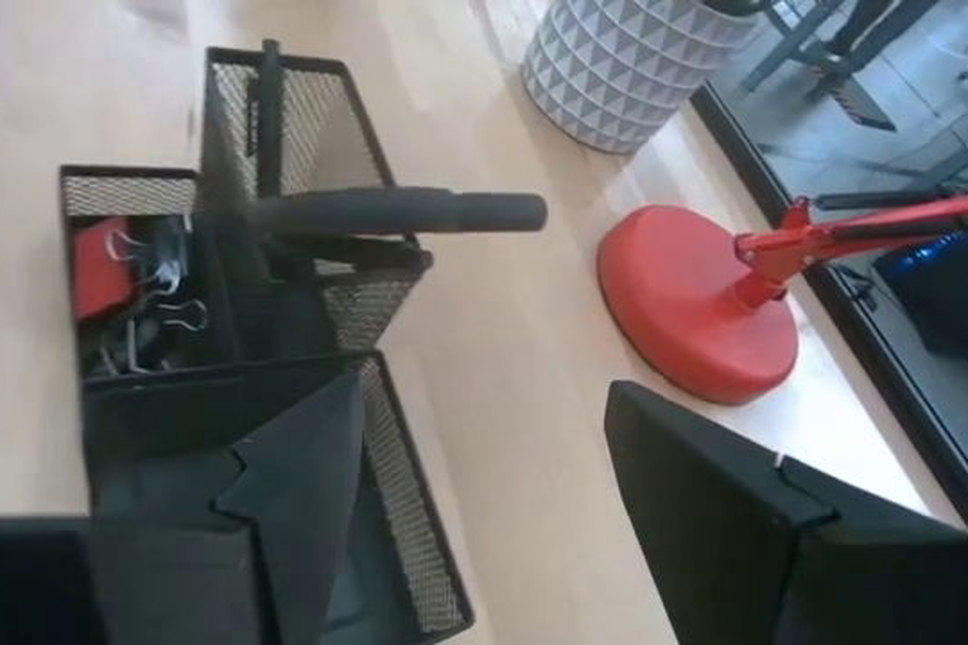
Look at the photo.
1. If the robot pushed the red block at <97, 269> sideways toward the black pen at <397, 214>, would it push to the left or right, as seen by the camera?
right
2. Which sits closer to the frame's left border: the red block at <97, 269> or the black pen at <397, 214>?
the red block
